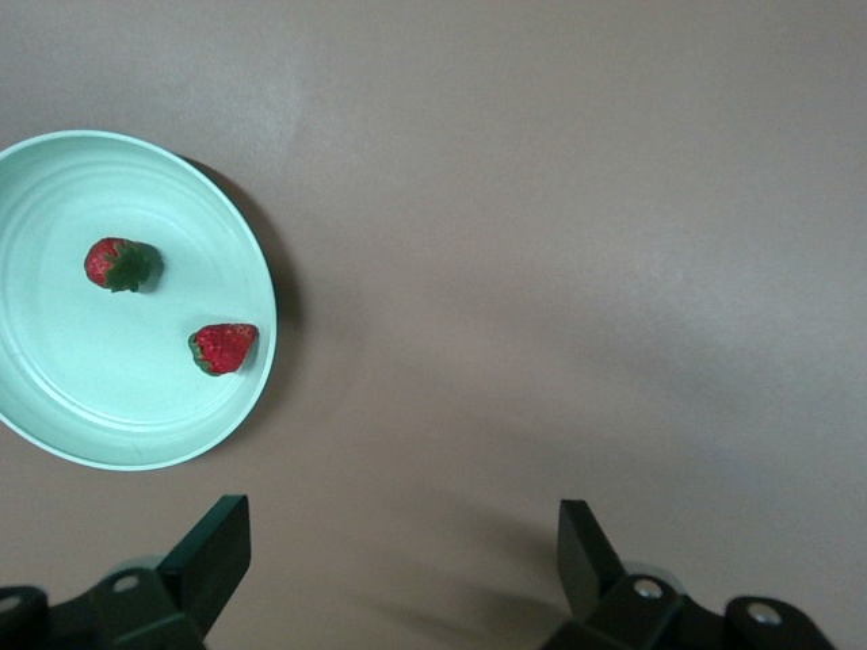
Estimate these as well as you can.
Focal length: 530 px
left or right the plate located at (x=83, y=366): Left.
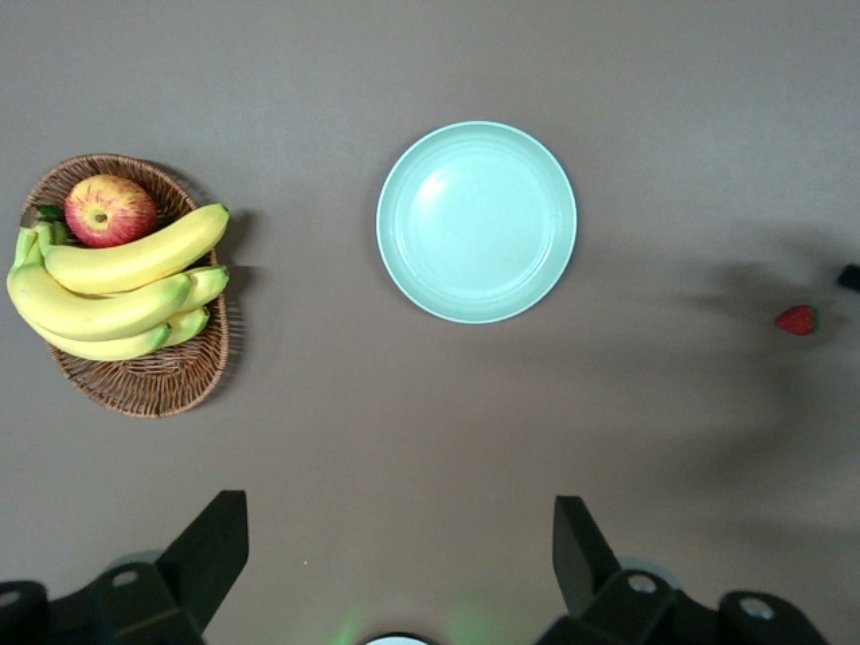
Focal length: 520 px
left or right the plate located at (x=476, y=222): Right.
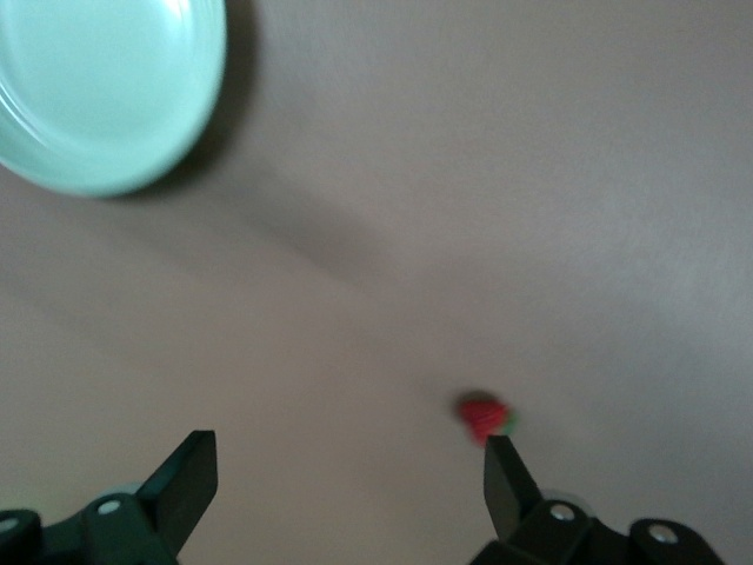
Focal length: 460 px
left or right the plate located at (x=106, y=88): Left.
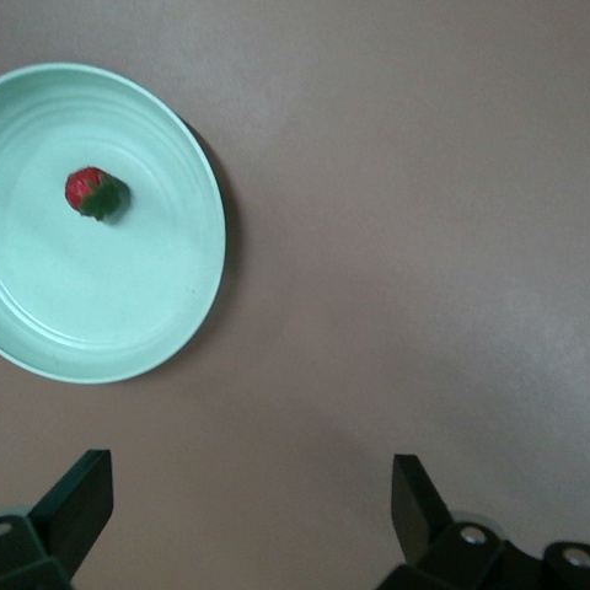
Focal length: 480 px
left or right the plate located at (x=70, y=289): Left.
